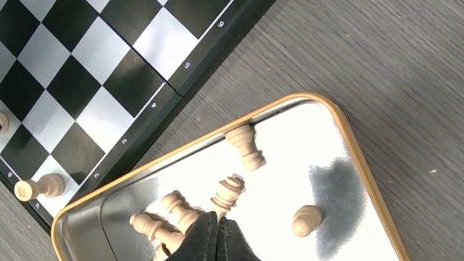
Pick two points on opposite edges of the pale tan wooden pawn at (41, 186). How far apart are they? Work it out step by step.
Real size ≈ 3.2 cm
Edges: (14, 190), (63, 184)
Size in the image = √((63 − 14)² + (190 − 184)²) = 49 px
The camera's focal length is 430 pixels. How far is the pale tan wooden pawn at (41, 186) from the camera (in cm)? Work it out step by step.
Distance = focal length × real size / size in the image = 430 × 3.2 / 49 = 28.1 cm
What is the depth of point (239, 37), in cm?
26.6
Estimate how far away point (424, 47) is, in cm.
24.2
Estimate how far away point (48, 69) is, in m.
0.29
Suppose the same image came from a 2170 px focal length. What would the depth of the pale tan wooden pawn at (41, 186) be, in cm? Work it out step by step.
Distance = focal length × real size / size in the image = 2170 × 3.2 / 49 = 141.7 cm
